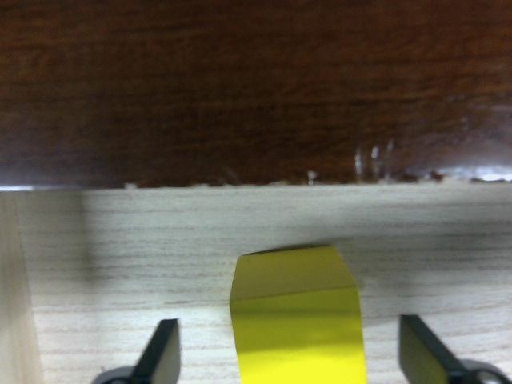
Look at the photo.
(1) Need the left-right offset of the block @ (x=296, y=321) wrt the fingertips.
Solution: Right 0.1 centimeters
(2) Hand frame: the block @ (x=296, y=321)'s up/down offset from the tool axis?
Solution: Up 1.6 centimeters
